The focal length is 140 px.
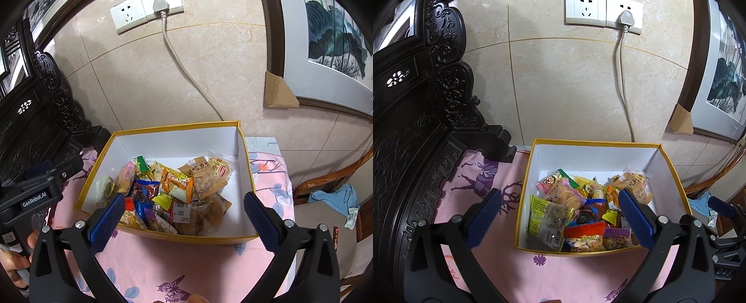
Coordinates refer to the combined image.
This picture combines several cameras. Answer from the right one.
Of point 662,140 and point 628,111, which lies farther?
point 662,140

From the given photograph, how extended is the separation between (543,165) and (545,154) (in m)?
0.044

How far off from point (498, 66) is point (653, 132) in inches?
19.38

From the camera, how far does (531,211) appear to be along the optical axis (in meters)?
0.246

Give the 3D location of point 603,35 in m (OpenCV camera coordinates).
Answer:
(0.097, -0.243, 0.228)

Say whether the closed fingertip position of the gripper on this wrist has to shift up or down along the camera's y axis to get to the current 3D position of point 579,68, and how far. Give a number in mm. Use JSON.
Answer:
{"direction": "up", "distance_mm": 218}

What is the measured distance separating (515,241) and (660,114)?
0.467 metres

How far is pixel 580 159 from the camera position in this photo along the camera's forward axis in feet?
1.144

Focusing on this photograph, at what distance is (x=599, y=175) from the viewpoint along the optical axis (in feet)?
1.238

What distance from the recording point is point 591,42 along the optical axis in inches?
9.64

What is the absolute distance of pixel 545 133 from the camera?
17.18 inches

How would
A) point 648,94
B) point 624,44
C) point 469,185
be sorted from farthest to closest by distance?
point 469,185 → point 648,94 → point 624,44

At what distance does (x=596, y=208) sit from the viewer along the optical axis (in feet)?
0.791

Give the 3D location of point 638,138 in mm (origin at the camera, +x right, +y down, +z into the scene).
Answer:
(260, -31, 414)

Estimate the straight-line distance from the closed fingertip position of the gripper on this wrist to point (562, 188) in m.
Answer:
0.132

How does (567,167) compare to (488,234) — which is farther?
(567,167)

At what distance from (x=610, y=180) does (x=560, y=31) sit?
1.277 feet

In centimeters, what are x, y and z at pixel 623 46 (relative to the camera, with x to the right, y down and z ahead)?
(14.2, -22.6, 23.4)

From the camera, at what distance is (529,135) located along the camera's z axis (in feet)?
1.465

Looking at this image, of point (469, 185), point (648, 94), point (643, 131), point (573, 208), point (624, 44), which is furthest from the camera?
point (643, 131)

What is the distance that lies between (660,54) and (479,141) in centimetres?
53.6

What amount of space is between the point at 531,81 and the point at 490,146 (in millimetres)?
204

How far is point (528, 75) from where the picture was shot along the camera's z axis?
31.2 centimetres

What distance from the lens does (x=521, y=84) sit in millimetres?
329

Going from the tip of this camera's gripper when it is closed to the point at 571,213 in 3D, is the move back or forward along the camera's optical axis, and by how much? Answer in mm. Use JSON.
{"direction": "forward", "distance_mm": 77}

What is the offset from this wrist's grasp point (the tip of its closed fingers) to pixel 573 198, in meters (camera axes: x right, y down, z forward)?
(0.024, 0.052, 0.105)

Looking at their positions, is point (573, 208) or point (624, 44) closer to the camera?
point (573, 208)
